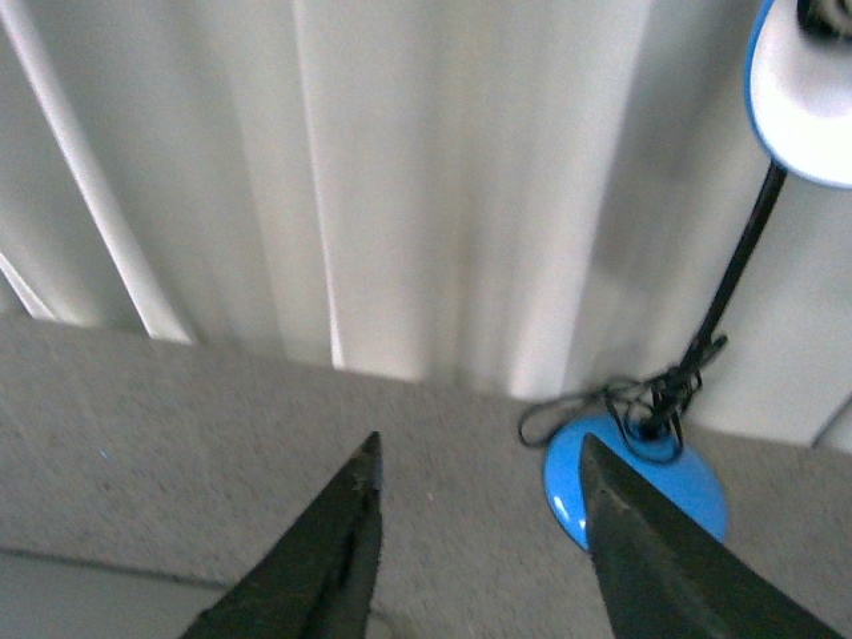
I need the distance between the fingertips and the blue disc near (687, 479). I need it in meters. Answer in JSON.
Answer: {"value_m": 0.364}
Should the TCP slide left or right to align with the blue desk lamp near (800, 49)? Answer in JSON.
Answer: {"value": "right"}
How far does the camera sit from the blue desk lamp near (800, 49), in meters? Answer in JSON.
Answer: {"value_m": 0.199}
